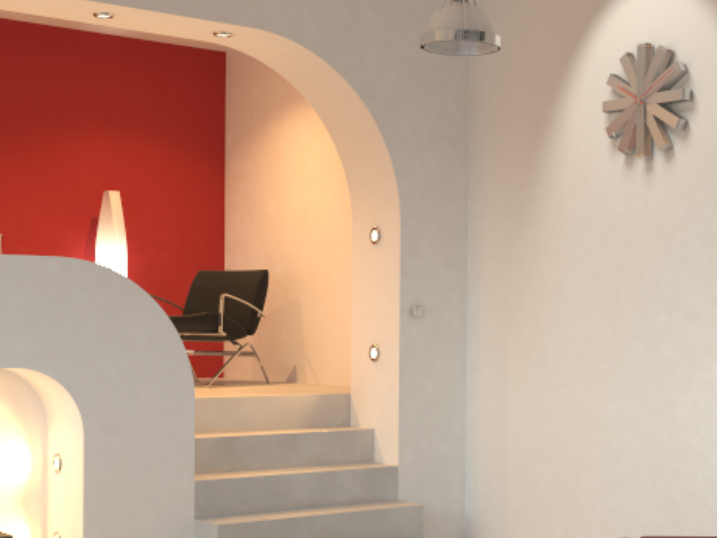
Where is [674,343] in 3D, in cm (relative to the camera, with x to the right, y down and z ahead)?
(161, 38, 693)

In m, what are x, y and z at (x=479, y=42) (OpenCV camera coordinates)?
(0.57, -1.07, 6.57)

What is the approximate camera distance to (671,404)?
6.93 meters

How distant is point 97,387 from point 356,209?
214 cm

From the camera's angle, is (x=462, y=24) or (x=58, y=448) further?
(x=58, y=448)

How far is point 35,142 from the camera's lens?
33.0ft

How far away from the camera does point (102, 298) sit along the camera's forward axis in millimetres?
7059

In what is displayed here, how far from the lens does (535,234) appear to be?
785 centimetres

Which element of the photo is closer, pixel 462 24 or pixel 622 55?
pixel 462 24

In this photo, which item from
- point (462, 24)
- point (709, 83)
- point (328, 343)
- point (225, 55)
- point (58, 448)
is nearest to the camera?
point (462, 24)

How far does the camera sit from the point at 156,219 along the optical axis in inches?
415

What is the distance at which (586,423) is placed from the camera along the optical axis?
24.4 ft

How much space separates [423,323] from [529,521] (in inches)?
51.9

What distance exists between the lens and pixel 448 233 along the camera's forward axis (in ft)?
27.2

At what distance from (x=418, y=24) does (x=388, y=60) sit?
31 cm

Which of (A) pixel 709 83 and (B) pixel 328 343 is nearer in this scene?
(A) pixel 709 83

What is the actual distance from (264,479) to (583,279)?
2.05 metres

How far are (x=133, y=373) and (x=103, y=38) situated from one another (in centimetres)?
395

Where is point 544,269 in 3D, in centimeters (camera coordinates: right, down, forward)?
(105, 0, 777)

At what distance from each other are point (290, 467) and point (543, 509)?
4.77ft

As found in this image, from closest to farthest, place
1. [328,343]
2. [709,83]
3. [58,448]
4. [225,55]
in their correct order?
[709,83] → [58,448] → [328,343] → [225,55]

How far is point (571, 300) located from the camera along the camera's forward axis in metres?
7.58

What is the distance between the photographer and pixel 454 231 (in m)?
8.31
